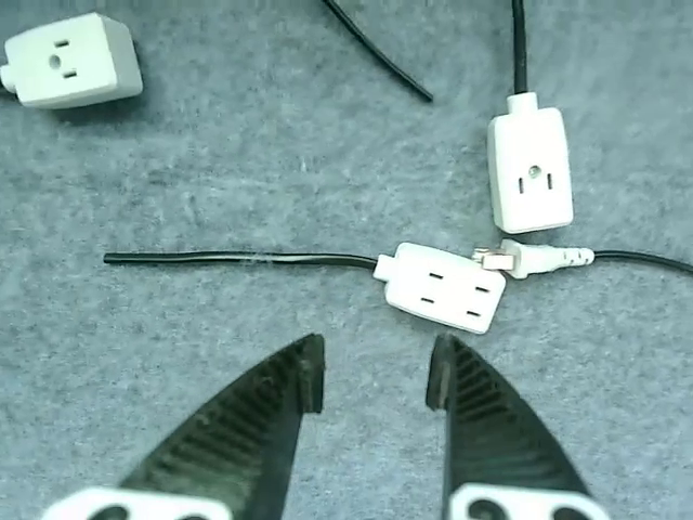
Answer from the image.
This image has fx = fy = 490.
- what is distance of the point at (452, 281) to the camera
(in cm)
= 21.7
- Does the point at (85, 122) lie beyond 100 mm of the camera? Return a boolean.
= True
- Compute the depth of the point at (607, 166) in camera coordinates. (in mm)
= 223
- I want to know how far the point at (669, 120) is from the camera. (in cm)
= 21.8
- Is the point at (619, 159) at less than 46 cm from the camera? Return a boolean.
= True
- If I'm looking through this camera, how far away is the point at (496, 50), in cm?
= 21.3
